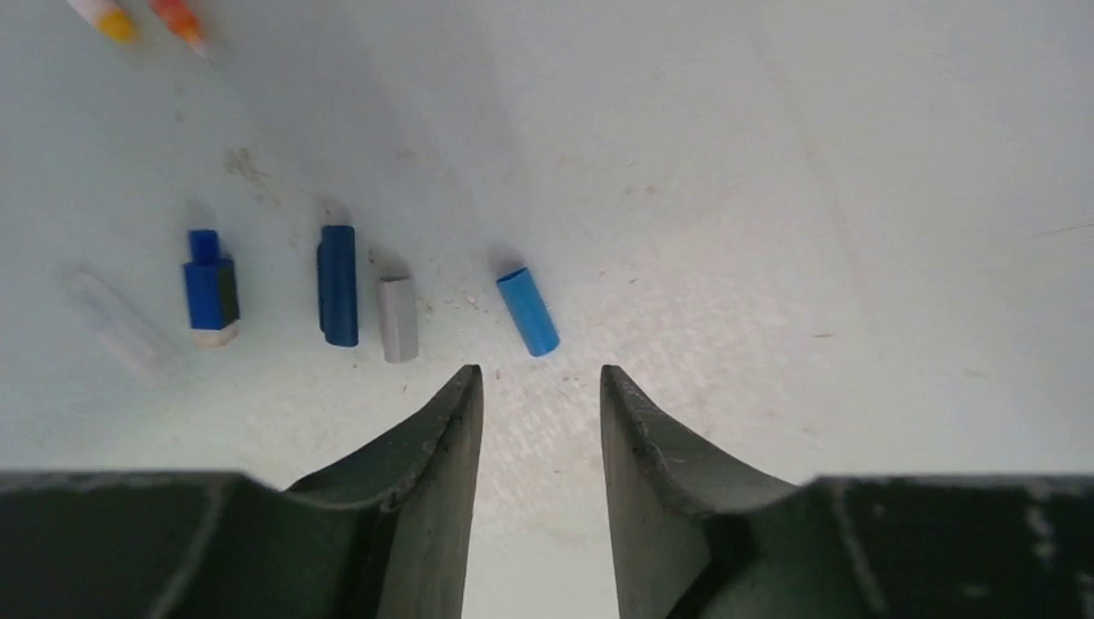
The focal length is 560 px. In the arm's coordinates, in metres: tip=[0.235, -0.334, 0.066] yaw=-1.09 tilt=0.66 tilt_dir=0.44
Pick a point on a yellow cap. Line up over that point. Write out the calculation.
Yellow cap: pixel (119, 32)
Where the gripper would land: (539, 330)
Offset right in the picture ≈ -0.131 m
Offset up in the picture ≈ 0.099 m
Picture right, in the arm's axes = (cos(yaw), sin(yaw)) = (cos(-1.09), sin(-1.09)) = (0.462, -0.887)
Picture up, in the arm's axes = (-sin(yaw), cos(yaw)) = (0.887, 0.462)
Move = offset right × picture right + offset up × picture up = -0.131 × (0.462, -0.887) + 0.099 × (0.887, 0.462) = (0.027, 0.162) m
Target = tip + move = (0.235, -0.334) + (0.027, 0.162) = (0.262, -0.172) m
Distance to move = √(0.027² + 0.162²) = 0.164 m
Lined up before the move (within 0.02 m)? 0.164 ≥ 0.02, so no
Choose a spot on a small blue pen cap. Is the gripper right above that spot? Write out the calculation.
Small blue pen cap: pixel (517, 289)
Where the gripper would land: (539, 330)
Offset right in the picture ≈ -0.007 m
Offset up in the picture ≈ 0.015 m
Picture right, in the arm's axes = (cos(yaw), sin(yaw)) = (cos(-1.09), sin(-1.09)) = (0.462, -0.887)
Picture up, in the arm's axes = (-sin(yaw), cos(yaw)) = (0.887, 0.462)
Move = offset right × picture right + offset up × picture up = -0.007 × (0.462, -0.887) + 0.015 × (0.887, 0.462) = (0.010, 0.013) m
Target = tip + move = (0.235, -0.334) + (0.010, 0.013) = (0.245, -0.321) m
Distance to move = √(0.010² + 0.013²) = 0.016 m
Lined up (within 0.02 m)? 0.016 < 0.02, so yes
